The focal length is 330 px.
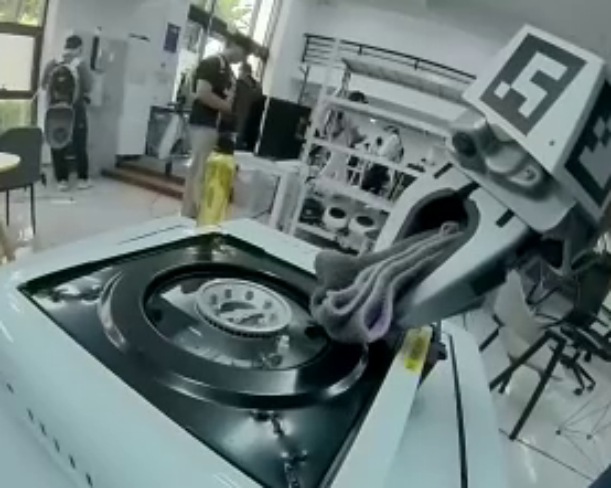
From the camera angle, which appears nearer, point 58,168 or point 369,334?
point 369,334

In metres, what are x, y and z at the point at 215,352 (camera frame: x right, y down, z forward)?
(-0.051, 0.060, 0.178)

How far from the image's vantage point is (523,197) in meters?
0.187

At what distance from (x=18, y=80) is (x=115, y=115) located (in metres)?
1.465

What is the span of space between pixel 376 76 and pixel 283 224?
78.26 inches

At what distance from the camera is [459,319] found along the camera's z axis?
10.455ft

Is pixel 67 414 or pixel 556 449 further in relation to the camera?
pixel 556 449

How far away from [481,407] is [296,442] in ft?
1.128

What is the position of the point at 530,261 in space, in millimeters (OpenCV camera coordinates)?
(151, 5, 210)

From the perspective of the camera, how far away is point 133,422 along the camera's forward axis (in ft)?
0.367

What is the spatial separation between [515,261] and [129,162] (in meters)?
5.755

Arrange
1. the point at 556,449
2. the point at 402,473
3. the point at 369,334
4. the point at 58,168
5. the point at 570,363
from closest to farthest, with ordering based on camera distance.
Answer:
1. the point at 369,334
2. the point at 402,473
3. the point at 556,449
4. the point at 570,363
5. the point at 58,168

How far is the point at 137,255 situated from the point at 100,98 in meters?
5.081

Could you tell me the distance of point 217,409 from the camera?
0.130 m

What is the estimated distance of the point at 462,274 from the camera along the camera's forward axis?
0.199 m

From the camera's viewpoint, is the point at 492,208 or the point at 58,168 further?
the point at 58,168

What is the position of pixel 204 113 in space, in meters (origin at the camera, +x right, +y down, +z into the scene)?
(-0.829, -1.138, 2.821)

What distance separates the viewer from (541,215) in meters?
0.177

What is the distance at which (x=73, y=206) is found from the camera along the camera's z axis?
10.174 feet

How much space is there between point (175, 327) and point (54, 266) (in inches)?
4.27

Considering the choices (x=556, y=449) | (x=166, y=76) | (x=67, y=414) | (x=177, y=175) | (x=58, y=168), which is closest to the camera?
(x=67, y=414)

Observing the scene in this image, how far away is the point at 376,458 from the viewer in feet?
0.431

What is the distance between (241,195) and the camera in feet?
15.173
